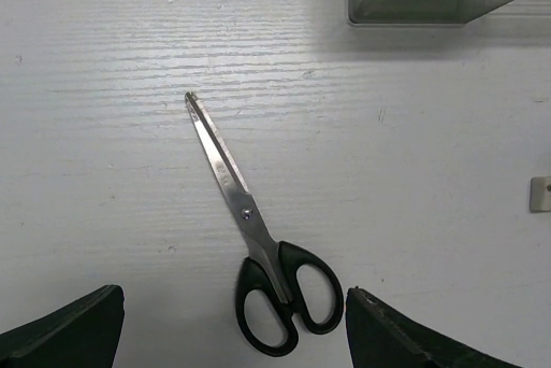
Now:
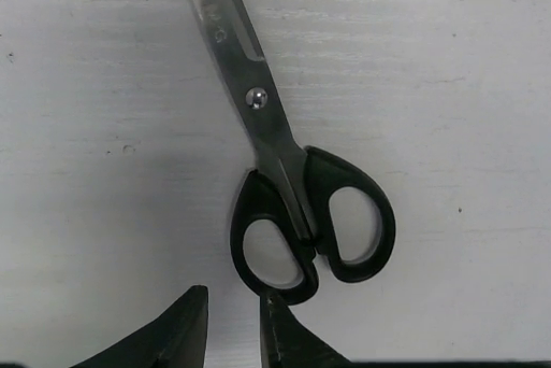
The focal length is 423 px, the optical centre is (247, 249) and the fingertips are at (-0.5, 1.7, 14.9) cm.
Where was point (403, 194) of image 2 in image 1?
[343, 270]
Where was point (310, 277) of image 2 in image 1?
[292, 332]
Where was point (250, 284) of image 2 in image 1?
[252, 342]
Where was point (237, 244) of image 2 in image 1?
[240, 310]
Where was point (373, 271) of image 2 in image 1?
[334, 325]
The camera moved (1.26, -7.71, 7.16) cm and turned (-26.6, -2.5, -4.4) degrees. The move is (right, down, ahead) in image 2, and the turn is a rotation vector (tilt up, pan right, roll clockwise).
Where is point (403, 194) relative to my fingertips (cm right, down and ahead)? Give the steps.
Same point in image 1: (343, 270)
Lens distortion: small
With the camera's turn undone = (343, 270) rotated by (26.6, 2.5, 4.4) degrees = (378, 71)
Shift in y = 71 - 194 = -123 px
Pixels from centre = 71 - 249 = -178 px
Depth = (focal length × move down - pixels from centre × move ahead) / shift = (423 × (-7.71) - (-178) × 7.16) / (-123) = (-3261.33 - (-1274.48)) / (-123) = -1986.85 / (-123) = 16.2 cm
Right of the camera = (x - centre x) × depth / focal length = (403 - 247) × 16.2 / 423 = 6.0 cm
Down from the camera = (y - centre y) × depth / focal length = (194 - 249) × 16.2 / 423 = -2.1 cm
From the fingertips = (right, down, depth) - fingertips = (6.0, -2.1, 16.2) - (-0.5, 1.7, 14.9) = (6.5, -3.8, 1.3) cm
Between the fingers? no
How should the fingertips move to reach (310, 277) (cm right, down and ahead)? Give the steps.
Same point in image 1: (292, 332)
Lens distortion: small
With the camera's turn undone = (292, 332) rotated by (26.6, 2.5, 4.4) degrees = (313, 136)
Shift in y = 136 - 277 = -141 px
Pixels from centre = 136 - 249 = -113 px
Depth = (focal length × move down - pixels from centre × move ahead) / shift = (423 × (-7.71) - (-113) × 7.16) / (-141) = (-3261.33 - (-809.08)) / (-141) = -2452.25 / (-141) = 17.4 cm
Right of the camera = (x - centre x) × depth / focal length = (310 - 247) × 17.4 / 423 = 2.6 cm
Down from the camera = (y - centre y) × depth / focal length = (277 - 249) × 17.4 / 423 = 1.2 cm
From the fingertips = (right, down, depth) - fingertips = (2.6, 1.2, 17.4) - (-0.5, 1.7, 14.9) = (3.1, -0.5, 2.5) cm
Between the fingers? no
